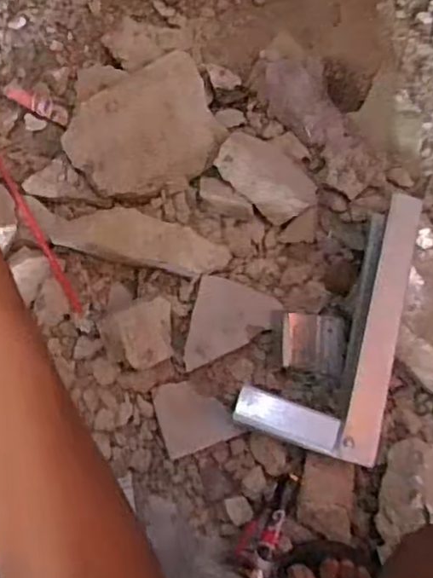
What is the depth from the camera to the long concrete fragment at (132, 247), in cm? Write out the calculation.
Opposite edges: (36, 214), (230, 258)
Real size parallel to the image plane ≈ 23.5 cm
Size in pixels = √((230 - 36)² + (258 - 214)²) = 199 px
Focal length ≈ 620 px
Distance = focal length × real size / size in pixels = 620 × 23.5 / 199 = 73.2 cm
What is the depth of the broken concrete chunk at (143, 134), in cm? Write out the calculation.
Opposite edges: (64, 153), (209, 97)
Real size parallel to the image plane ≈ 19.6 cm
Size in pixels = √((209 - 64)² + (153 - 97)²) = 155 px
Distance = focal length × real size / size in pixels = 620 × 19.6 / 155 = 78.4 cm
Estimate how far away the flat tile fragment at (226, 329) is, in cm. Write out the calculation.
Opposite edges: (191, 311), (280, 311)
Real size parallel to the image plane ≈ 10.6 cm
Size in pixels = 280 - 191 = 89 px
Distance = focal length × real size / size in pixels = 620 × 10.6 / 89 = 73.8 cm
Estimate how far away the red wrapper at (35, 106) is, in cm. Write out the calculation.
Opposite edges: (3, 88), (68, 121)
Real size parallel to the image plane ≈ 9.8 cm
Size in pixels = √((68 - 3)² + (121 - 88)²) = 73 px
Distance = focal length × real size / size in pixels = 620 × 9.8 / 73 = 83.2 cm
